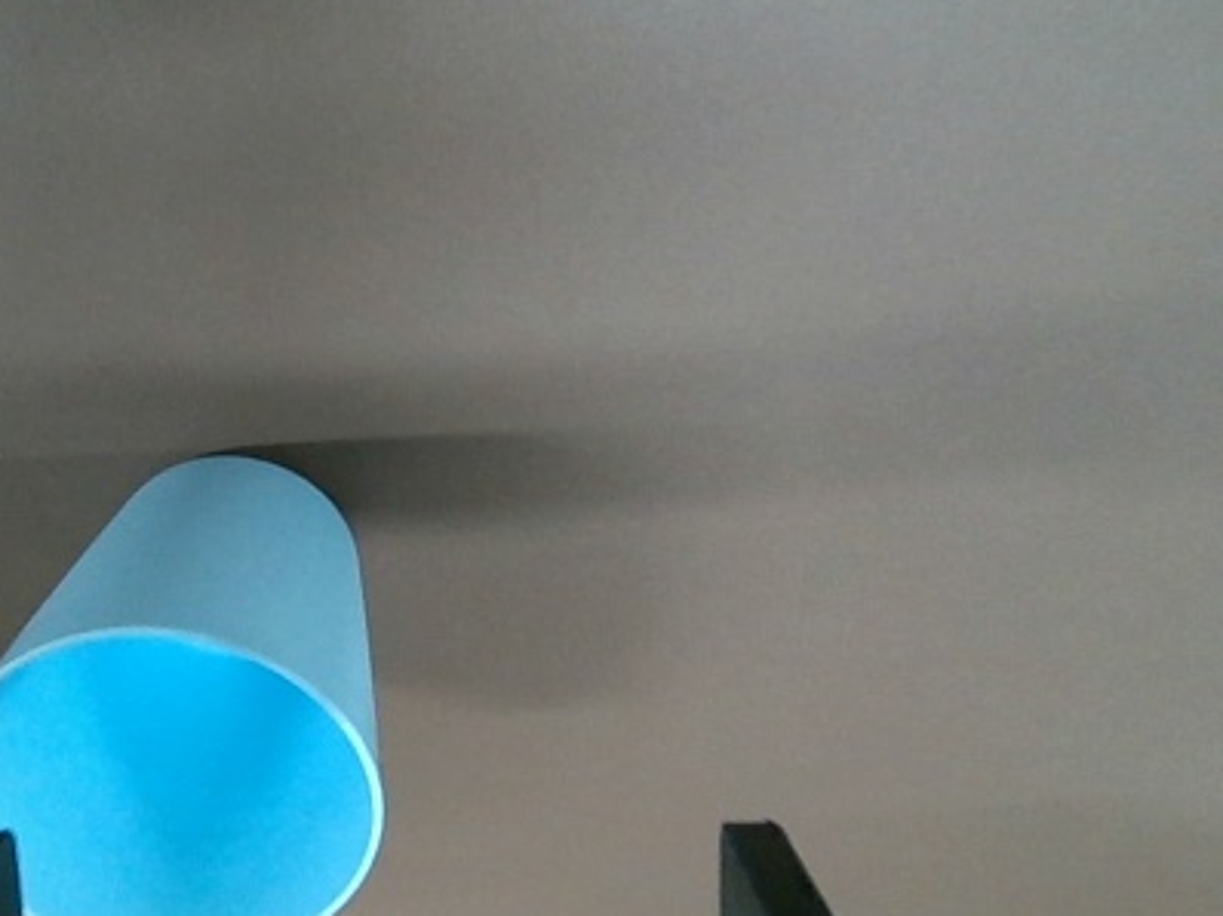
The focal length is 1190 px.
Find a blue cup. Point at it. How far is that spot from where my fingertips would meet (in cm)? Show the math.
Where the fingertips would meet: pixel (374, 840), depth ≈ 16.4 cm
Blue cup: pixel (256, 816), depth ≈ 25.0 cm
Ahead = object depth - fingertip depth = 25.0 - 16.4 = 8.6 cm
Right of the fingertips ≈ -3.1 cm
Down from the fingertips ≈ 2.6 cm
Distance = sqrt(ahead^2 + right^2 + down^2) = sqrt(8.6^2 + (-3.1)^2 + 2.6^2) = 9.5 cm
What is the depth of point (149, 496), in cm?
25.8
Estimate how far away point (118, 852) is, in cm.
24.0
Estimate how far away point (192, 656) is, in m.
0.29
